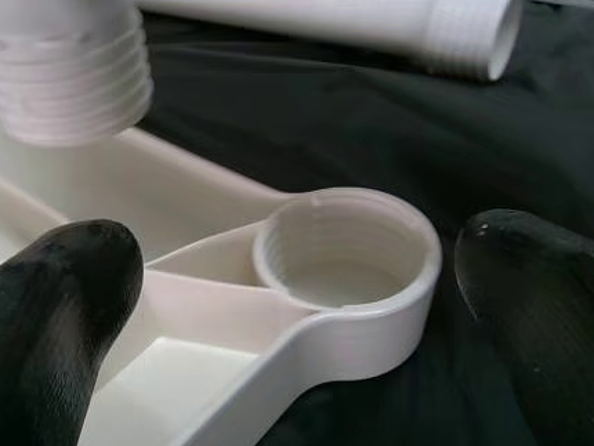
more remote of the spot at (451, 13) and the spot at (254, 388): The spot at (451, 13)
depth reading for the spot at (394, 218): 172 millimeters
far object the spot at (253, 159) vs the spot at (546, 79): The spot at (546, 79)
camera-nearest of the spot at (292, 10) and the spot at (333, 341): The spot at (333, 341)
